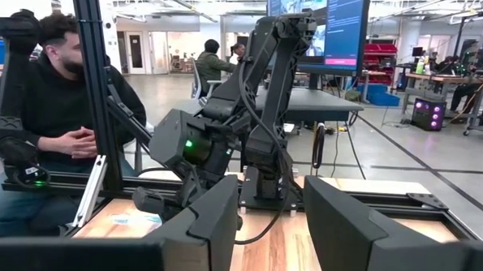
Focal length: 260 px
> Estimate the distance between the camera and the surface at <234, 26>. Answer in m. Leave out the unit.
4.74
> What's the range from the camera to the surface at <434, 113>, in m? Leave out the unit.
3.98
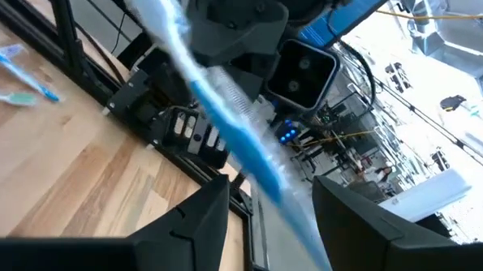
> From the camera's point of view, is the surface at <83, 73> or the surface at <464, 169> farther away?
surface at <464, 169>
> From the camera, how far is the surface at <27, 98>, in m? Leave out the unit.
0.38
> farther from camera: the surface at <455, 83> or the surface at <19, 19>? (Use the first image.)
surface at <455, 83>
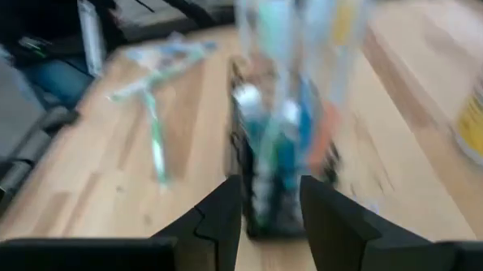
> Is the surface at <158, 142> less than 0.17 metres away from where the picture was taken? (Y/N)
N.
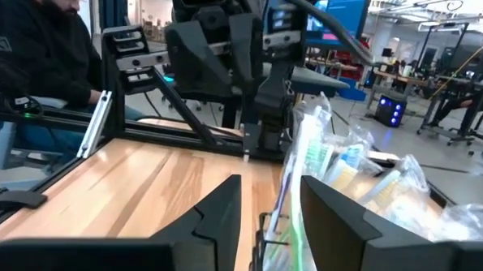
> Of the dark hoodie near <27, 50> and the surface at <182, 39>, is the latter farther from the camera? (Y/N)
N.
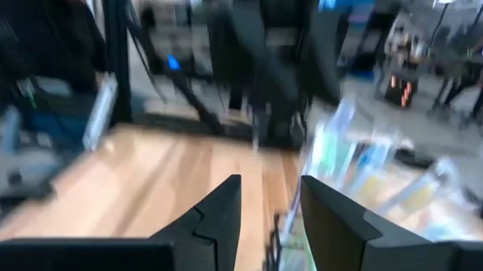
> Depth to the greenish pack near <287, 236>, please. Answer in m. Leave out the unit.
0.23
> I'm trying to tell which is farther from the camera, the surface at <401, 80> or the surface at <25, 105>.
surface at <401, 80>
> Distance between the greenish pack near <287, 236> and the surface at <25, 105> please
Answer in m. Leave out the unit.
0.64
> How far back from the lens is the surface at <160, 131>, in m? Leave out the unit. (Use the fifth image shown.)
0.60
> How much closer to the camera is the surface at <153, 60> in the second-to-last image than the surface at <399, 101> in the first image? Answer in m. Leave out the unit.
4.99
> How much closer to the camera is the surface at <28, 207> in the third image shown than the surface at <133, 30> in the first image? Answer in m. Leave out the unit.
4.26
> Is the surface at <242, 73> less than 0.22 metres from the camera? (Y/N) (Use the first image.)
N.
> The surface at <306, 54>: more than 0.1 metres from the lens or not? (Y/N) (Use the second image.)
Y.
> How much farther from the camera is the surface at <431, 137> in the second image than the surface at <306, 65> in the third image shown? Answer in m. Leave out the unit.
4.27
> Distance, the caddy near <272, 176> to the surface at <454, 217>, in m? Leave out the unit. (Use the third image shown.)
0.17
